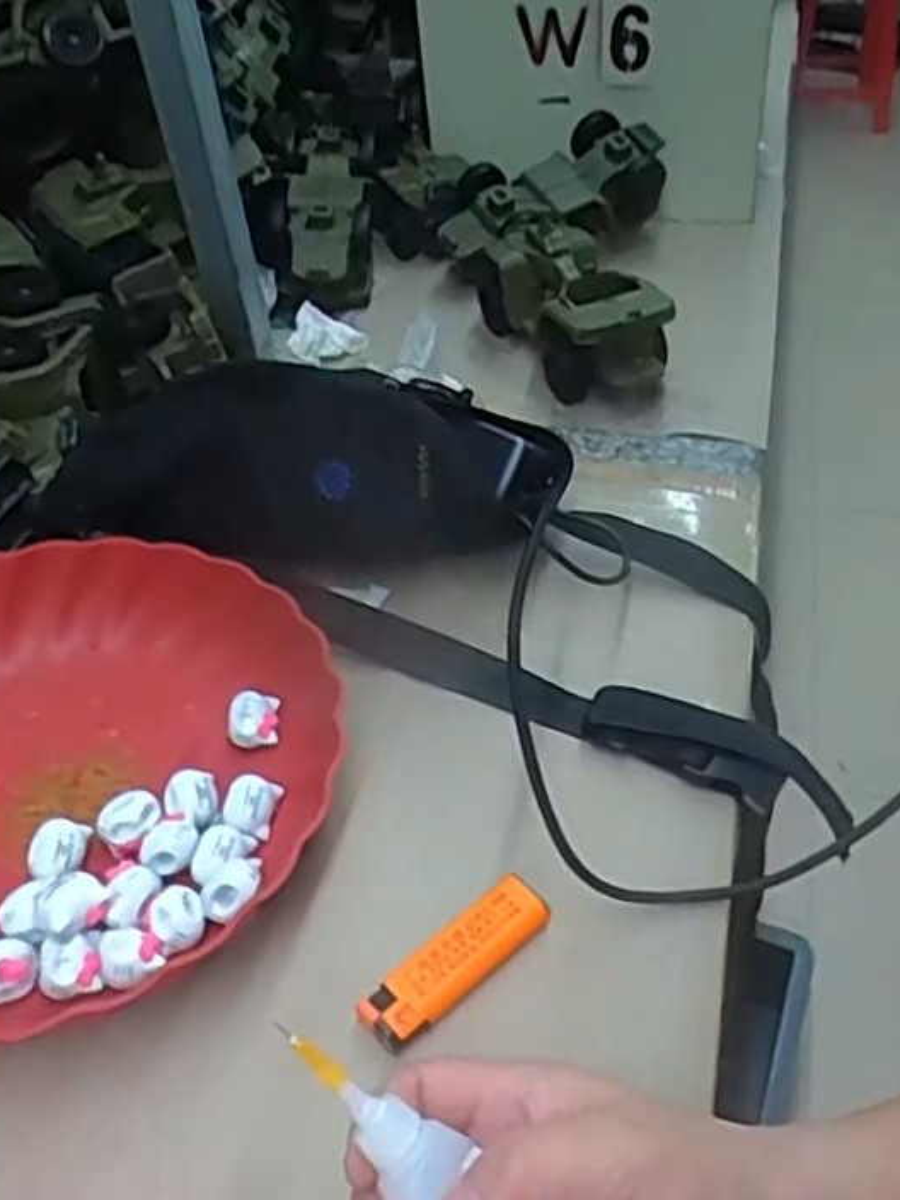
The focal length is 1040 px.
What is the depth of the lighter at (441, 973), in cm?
39.4
